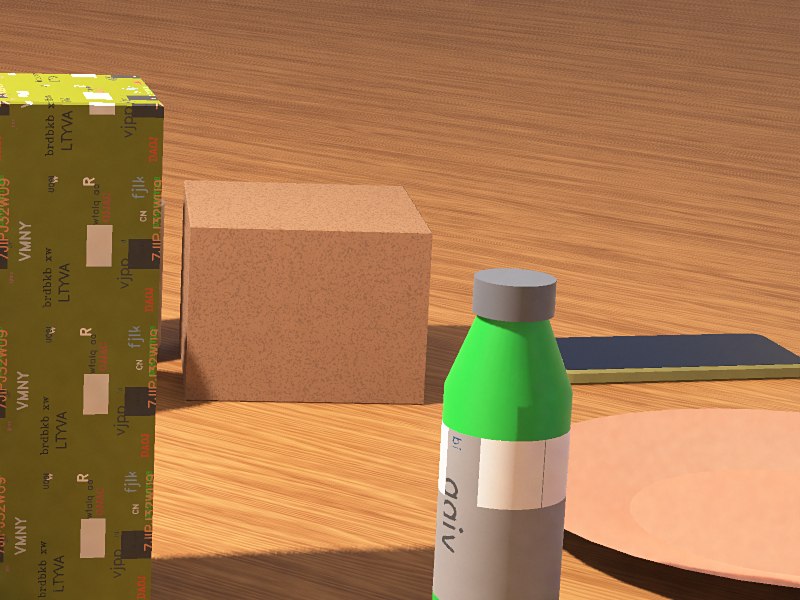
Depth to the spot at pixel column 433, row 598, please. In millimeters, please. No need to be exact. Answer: about 893 mm
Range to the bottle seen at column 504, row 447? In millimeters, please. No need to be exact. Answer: about 858 mm
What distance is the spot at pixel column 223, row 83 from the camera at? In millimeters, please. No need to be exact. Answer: about 2272 mm
